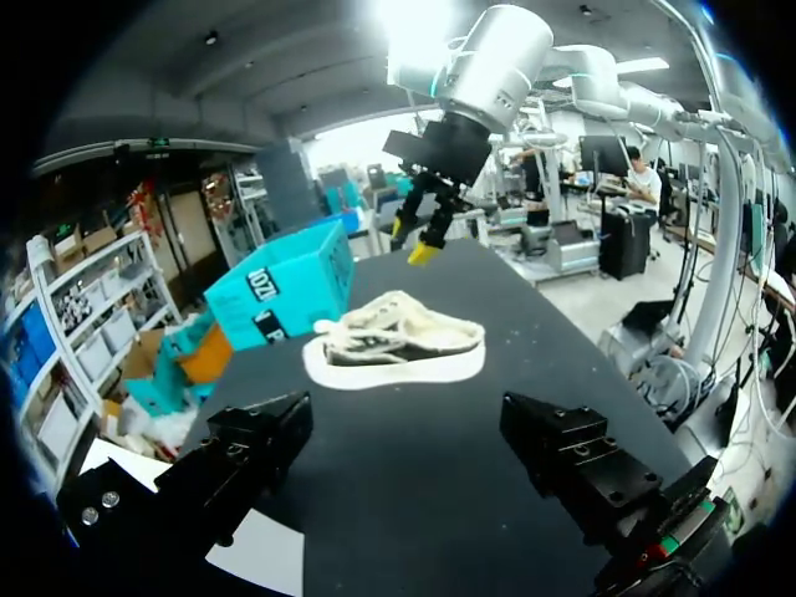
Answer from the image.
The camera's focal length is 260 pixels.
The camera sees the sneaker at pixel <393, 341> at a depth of 31 centimeters.
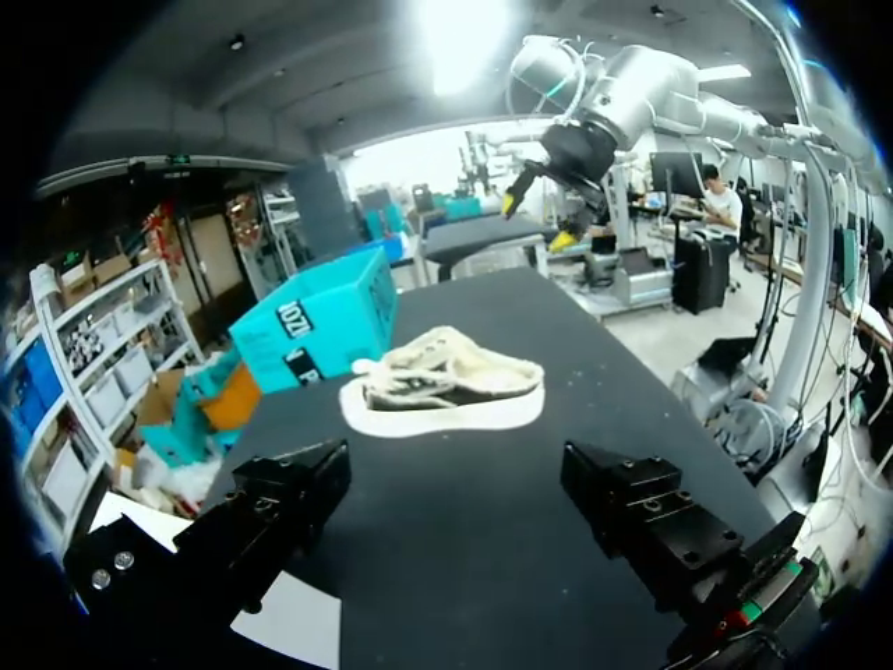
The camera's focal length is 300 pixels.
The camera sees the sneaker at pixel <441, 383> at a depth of 31 centimeters.
